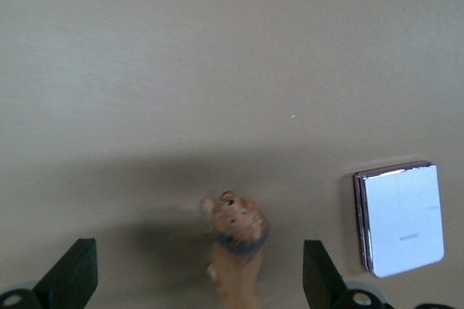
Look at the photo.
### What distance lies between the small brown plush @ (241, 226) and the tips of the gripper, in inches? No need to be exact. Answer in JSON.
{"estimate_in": 2}

